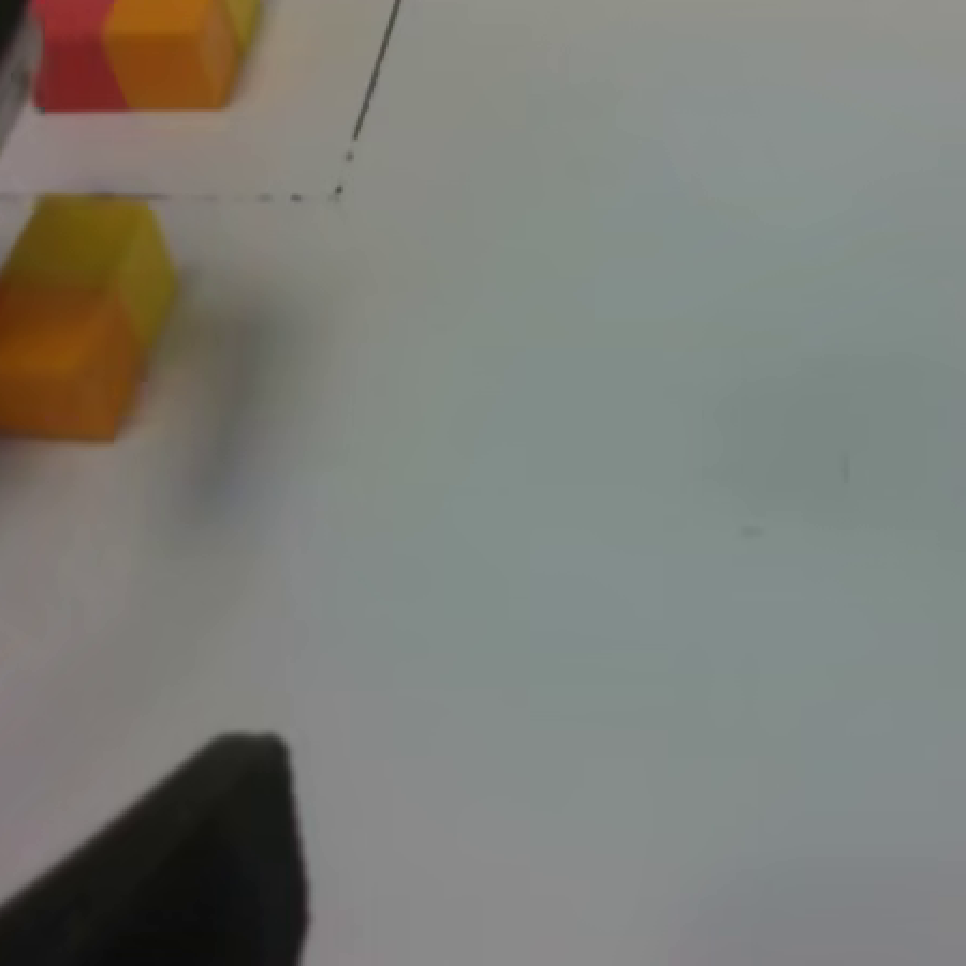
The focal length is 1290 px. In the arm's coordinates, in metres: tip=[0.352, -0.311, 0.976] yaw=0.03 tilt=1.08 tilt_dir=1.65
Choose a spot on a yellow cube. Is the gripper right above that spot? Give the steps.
Yellow cube: pixel (93, 245)
Where the gripper would land: below the image
Error right in the image ~ -0.219 m
Error up in the image ~ 0.301 m
Image right, in the arm's axes = (cos(yaw), sin(yaw)) = (cos(0.03), sin(0.03)) = (1.000, 0.030)
Image up, in the arm's axes = (-sin(yaw), cos(yaw)) = (-0.030, 1.000)
Move = error right * image right + error up * image up = -0.219 * (1.000, 0.030) + 0.301 * (-0.030, 1.000) = (-0.228, 0.294) m
Target = tip + move = (0.352, -0.311) + (-0.228, 0.294) = (0.124, -0.017) m
Length of the move = sqrt((-0.228)**2 + 0.294**2) = 0.372 m
Lined up (within 0.02 m)? 0.372 >= 0.02, so no
